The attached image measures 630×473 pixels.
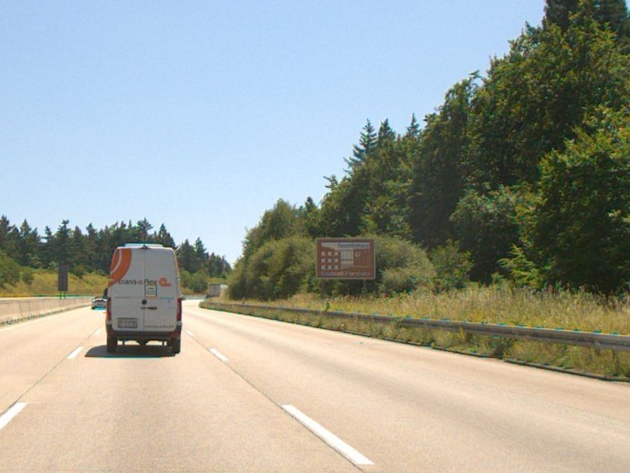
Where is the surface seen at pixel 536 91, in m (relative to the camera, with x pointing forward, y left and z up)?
(78.60, -13.73, 8.62)

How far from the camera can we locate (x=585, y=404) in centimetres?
1748

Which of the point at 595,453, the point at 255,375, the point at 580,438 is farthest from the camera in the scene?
the point at 255,375

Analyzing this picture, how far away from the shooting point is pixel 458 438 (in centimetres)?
1307

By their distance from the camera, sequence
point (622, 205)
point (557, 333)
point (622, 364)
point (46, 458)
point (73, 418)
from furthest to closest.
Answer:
point (622, 205) > point (557, 333) > point (622, 364) > point (73, 418) > point (46, 458)

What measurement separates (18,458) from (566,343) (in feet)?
65.9

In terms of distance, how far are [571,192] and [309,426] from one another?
43.3 meters

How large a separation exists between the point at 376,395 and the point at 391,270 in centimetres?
5498

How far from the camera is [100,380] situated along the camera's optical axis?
20.3 m

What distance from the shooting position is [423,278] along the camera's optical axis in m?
73.2

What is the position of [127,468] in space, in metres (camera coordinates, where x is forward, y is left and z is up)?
(10.26, 1.60, -1.90)

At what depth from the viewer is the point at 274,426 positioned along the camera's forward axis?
13834 millimetres

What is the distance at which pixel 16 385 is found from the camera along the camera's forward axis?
18939 millimetres

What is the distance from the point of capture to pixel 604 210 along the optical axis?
5348 cm

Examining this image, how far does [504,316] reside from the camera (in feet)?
113

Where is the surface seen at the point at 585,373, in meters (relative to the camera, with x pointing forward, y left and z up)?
(24.67, -5.28, -2.58)

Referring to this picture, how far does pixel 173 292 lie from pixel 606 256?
2940cm

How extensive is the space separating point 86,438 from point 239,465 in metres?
2.49

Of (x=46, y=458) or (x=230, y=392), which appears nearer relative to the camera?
(x=46, y=458)

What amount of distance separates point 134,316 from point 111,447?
1754 centimetres

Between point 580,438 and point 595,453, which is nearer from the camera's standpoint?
point 595,453

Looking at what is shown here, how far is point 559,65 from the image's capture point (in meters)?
77.5

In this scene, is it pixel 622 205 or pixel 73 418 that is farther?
pixel 622 205
